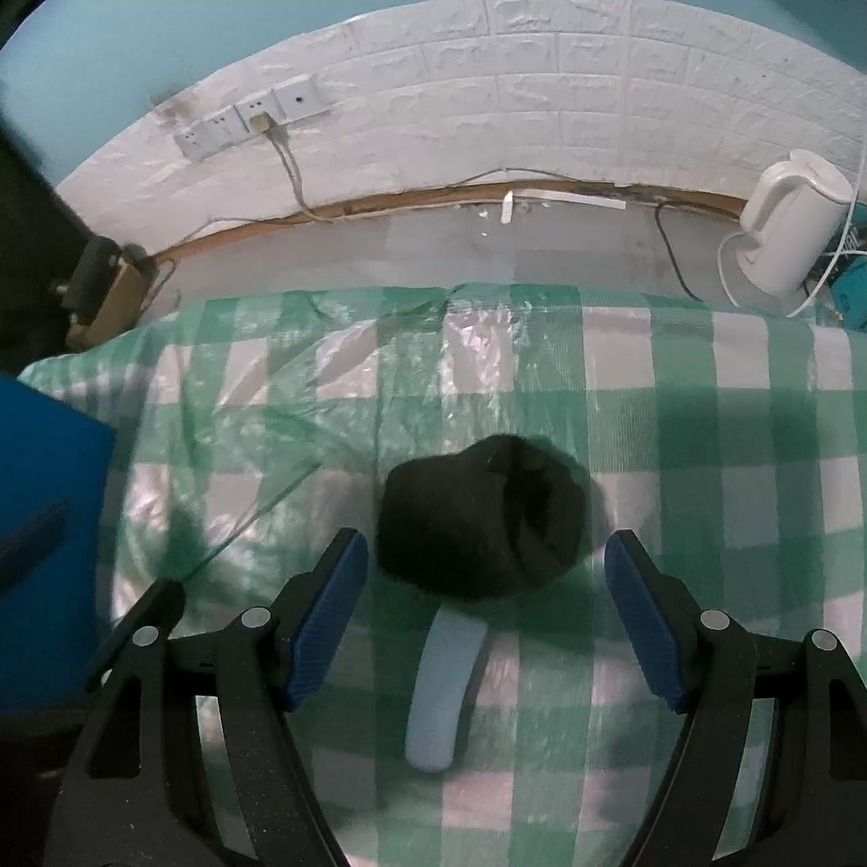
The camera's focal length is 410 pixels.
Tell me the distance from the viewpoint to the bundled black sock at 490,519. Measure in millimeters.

The depth is 111 millimeters.

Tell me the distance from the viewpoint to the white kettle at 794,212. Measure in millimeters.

The depth is 411 millimeters.

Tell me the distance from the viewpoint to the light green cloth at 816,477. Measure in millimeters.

The depth is 146 millimeters.

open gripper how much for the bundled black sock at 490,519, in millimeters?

About 46 millimeters.

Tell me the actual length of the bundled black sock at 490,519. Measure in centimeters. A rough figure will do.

I make the bundled black sock at 490,519 about 7 centimeters.

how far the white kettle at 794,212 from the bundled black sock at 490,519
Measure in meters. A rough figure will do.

~0.64 meters

